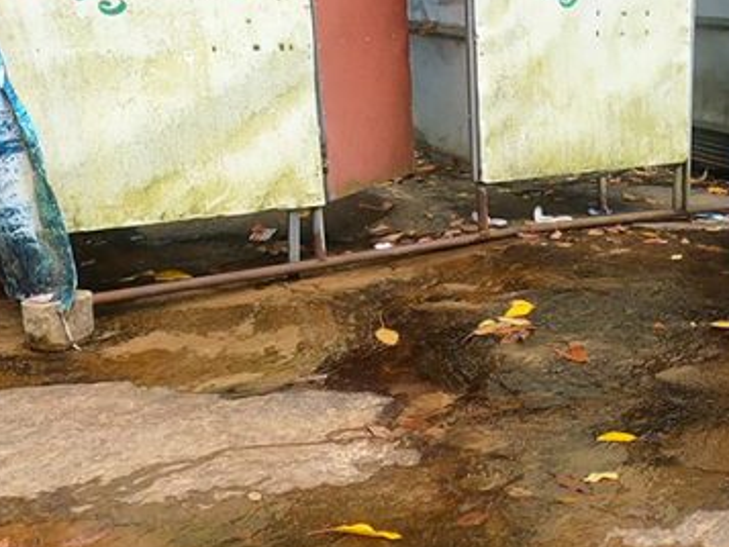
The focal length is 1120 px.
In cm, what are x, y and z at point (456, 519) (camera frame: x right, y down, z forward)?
(29, 77, 351)

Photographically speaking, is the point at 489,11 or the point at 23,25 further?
the point at 489,11

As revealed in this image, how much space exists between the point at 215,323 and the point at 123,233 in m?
1.80

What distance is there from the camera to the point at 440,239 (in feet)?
21.4

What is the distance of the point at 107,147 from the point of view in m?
5.42

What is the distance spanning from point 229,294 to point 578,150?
7.20ft

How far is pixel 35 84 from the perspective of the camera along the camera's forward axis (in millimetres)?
5195

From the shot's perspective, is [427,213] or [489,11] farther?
[427,213]

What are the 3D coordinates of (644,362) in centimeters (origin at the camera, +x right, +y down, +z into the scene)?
(121, 38, 475)

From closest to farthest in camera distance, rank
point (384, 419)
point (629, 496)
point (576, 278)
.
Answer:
point (629, 496), point (384, 419), point (576, 278)

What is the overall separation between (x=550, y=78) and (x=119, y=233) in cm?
269

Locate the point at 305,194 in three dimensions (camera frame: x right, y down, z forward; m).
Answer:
(-0.27, -0.39, 5.95)

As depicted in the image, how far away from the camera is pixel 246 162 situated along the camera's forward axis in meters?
5.77

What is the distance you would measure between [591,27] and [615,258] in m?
1.33

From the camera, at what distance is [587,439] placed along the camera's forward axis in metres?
4.02

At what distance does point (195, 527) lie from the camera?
11.8 feet

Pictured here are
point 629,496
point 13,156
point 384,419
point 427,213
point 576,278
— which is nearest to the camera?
point 629,496

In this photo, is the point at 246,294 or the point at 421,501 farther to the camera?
the point at 246,294

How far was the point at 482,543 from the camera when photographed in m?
3.35

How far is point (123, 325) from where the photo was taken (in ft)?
18.1

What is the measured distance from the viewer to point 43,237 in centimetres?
520

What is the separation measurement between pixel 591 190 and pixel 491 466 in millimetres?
4691

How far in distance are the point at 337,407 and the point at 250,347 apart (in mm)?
853
